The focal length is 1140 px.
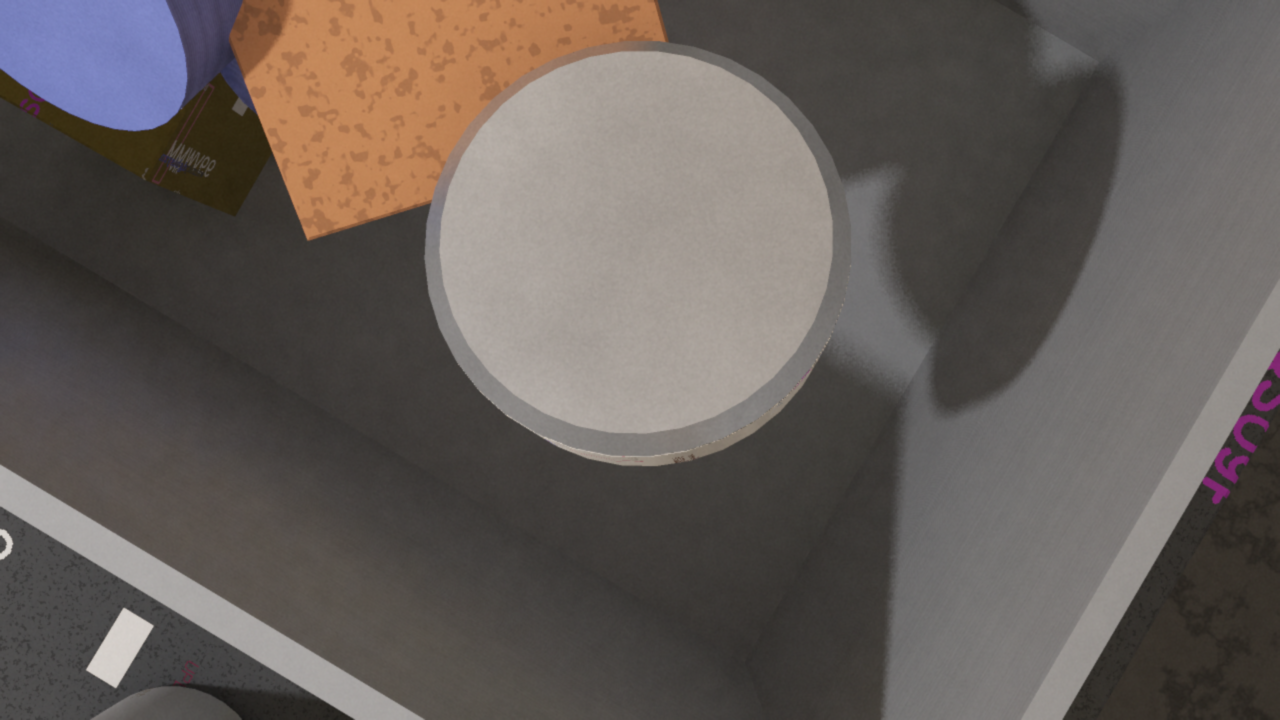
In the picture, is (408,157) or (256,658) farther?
(408,157)

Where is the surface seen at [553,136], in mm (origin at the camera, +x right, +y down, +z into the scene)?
(-17, -44, 228)

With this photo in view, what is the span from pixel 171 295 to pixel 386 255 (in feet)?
0.255

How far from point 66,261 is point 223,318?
0.182 ft

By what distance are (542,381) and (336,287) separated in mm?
210

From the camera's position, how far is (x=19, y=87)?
13.13 inches

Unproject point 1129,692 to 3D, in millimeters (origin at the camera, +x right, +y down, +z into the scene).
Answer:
(486, 330, 1135)

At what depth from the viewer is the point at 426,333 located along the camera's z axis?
1.336 feet

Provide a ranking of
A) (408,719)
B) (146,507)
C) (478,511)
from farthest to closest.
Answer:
(478,511) → (146,507) → (408,719)

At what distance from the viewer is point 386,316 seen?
0.407 meters

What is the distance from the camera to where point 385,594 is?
0.793 ft

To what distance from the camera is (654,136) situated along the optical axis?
22.6 centimetres

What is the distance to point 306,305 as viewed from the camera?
1.337 feet

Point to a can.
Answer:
(639,251)

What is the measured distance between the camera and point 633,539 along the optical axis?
15.98 inches

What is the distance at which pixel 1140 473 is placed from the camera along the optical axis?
0.650ft

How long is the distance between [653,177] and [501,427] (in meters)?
0.198

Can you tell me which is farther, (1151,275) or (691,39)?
(691,39)
